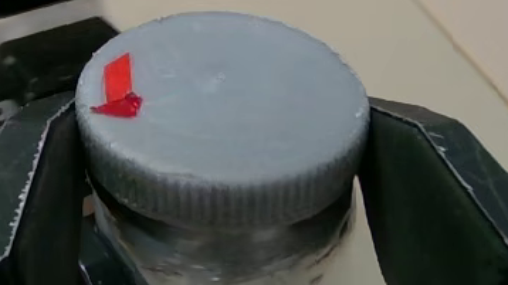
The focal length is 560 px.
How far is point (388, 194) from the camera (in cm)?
8.7
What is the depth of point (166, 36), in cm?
10.7
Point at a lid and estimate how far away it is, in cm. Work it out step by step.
Pixel: (244, 138)
Opposite edges: (78, 120), (368, 120)
Apparent span = 368 − 78 = 290 px
Actual span ≈ 4.5 cm
Distance from the camera = focal length × actual span / apparent span = 560 × 4.5 / 290 = 8.7 cm
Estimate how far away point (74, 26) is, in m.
0.167
